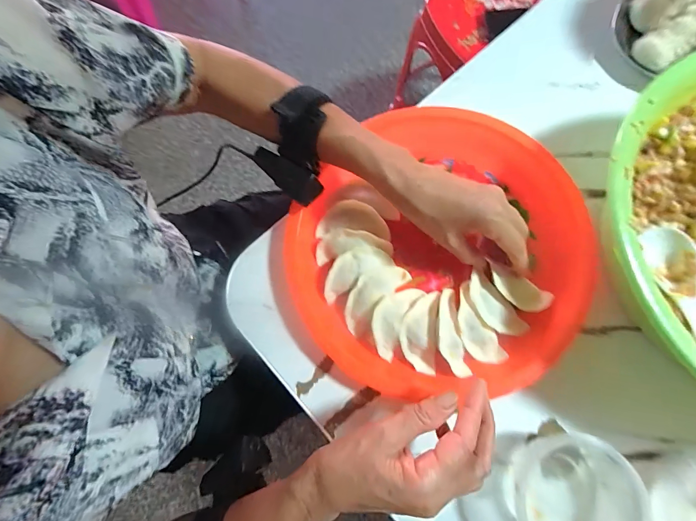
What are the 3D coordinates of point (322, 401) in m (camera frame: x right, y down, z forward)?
(-0.024, 0.137, 0.333)

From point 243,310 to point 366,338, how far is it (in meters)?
0.132

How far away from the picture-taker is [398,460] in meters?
0.230

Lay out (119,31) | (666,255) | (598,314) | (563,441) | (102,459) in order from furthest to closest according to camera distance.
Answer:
(598,314), (563,441), (666,255), (119,31), (102,459)

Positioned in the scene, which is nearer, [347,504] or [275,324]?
[347,504]

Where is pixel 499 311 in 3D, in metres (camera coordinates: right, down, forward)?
(0.146, 0.049, 0.318)

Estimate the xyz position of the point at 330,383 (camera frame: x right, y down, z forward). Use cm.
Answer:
(-1.6, 12.1, 33.7)

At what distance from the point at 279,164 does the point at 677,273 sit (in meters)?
0.361

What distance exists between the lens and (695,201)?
0.943 ft

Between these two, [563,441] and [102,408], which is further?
[563,441]

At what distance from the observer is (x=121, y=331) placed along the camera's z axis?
0.220m

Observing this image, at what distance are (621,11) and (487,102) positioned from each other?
0.566ft

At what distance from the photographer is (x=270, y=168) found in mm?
340

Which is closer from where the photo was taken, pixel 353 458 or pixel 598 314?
pixel 353 458

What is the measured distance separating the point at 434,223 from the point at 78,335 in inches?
10.15

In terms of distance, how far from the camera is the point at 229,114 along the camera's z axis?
1.099ft

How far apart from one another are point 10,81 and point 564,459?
48.0 cm

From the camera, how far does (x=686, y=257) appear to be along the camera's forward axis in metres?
0.267

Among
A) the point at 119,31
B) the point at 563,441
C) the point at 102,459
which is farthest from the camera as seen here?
the point at 563,441

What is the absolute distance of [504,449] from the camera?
0.312 meters

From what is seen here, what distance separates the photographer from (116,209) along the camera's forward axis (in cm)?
23.4

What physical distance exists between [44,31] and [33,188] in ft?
0.289

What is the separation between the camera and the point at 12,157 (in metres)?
0.189
